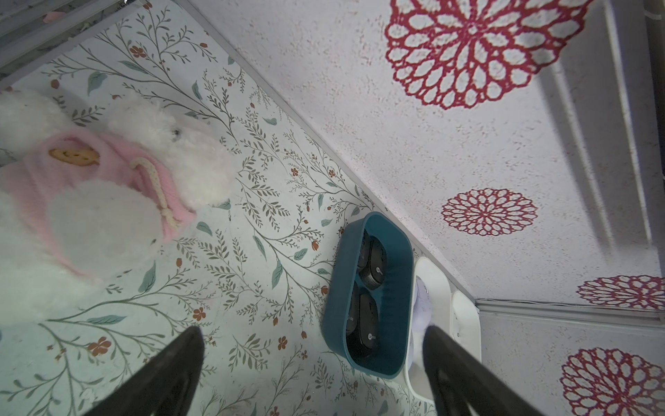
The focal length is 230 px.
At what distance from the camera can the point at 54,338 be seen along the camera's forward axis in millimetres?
209

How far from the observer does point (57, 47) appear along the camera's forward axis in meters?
0.25

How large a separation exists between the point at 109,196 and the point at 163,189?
77 millimetres

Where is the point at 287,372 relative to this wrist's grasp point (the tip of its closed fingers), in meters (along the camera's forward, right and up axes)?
(0.239, -0.041, -0.174)

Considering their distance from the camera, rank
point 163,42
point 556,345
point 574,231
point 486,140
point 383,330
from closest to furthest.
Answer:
point 163,42
point 486,140
point 383,330
point 574,231
point 556,345

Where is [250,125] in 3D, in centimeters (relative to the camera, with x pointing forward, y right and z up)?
(38.0, -10.7, 12.4)

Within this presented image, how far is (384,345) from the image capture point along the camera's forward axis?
0.43m

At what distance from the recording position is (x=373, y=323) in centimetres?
42.4

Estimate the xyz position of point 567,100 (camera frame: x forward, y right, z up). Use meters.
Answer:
(0.315, 0.342, 0.135)

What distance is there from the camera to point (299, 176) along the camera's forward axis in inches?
16.61

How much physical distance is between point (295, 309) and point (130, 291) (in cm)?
21.2

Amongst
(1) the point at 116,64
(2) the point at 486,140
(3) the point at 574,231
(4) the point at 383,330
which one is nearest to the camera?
(1) the point at 116,64

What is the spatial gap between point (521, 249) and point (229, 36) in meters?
0.78

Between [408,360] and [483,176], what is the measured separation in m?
0.36

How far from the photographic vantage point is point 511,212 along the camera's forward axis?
49.7cm

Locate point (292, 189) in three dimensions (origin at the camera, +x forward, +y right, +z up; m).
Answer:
(0.406, -0.042, 0.027)

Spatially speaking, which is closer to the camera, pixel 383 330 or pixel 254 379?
pixel 254 379

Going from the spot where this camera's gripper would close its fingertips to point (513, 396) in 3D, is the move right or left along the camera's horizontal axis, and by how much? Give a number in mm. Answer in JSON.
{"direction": "right", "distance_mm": 53}

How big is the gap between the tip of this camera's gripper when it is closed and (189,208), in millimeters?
181

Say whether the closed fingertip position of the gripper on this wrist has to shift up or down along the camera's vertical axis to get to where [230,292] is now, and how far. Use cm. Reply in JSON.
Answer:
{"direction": "down", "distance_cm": 5.6}

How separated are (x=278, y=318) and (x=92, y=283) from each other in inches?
8.92

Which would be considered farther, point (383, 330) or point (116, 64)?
point (383, 330)

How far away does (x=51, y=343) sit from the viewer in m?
0.21

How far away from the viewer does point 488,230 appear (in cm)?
56.3

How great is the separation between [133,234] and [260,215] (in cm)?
23.0

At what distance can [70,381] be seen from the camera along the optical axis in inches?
8.27

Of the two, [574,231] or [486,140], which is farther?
[574,231]
